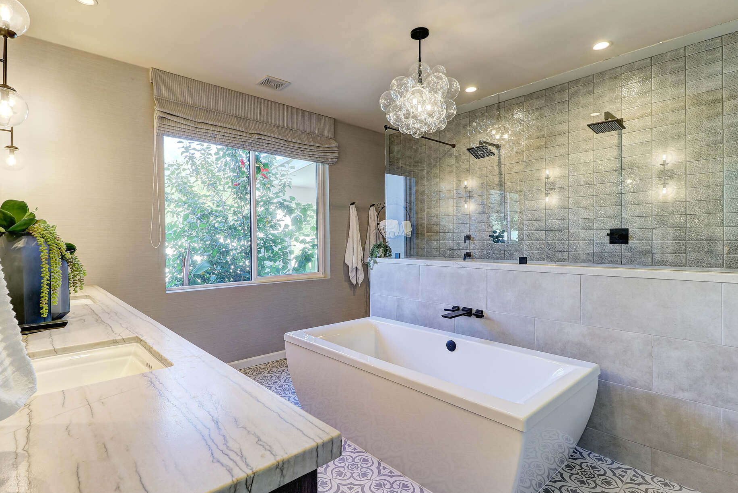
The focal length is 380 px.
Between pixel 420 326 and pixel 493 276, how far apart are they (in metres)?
0.72

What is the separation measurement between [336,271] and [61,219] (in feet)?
8.35

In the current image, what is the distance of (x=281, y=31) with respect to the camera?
2513mm

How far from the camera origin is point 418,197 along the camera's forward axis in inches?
132

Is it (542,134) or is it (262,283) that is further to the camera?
(262,283)

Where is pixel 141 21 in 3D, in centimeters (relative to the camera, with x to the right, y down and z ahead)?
(-143, -141, 238)

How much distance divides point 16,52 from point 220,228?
178cm

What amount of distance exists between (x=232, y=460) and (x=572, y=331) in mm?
2250

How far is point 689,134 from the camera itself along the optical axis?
2.27m

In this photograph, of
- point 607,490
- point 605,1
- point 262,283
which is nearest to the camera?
point 607,490

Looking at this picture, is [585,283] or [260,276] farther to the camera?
[260,276]

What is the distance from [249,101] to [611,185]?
10.1 feet

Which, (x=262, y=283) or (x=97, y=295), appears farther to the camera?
(x=262, y=283)

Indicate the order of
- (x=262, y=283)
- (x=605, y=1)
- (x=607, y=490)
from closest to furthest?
(x=607, y=490) < (x=605, y=1) < (x=262, y=283)

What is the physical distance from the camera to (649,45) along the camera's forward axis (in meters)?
2.69

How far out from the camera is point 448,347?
2536 mm

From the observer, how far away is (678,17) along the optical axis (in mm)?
2369

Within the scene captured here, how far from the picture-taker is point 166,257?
316 centimetres

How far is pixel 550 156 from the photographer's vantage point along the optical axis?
272cm

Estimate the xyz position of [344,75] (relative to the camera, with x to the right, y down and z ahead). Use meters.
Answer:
(-0.20, -1.42, 3.17)

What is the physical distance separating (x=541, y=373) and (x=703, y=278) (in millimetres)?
896

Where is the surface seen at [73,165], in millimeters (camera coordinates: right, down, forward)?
(-2103, -574, 2683)

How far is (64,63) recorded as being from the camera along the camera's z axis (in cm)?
264
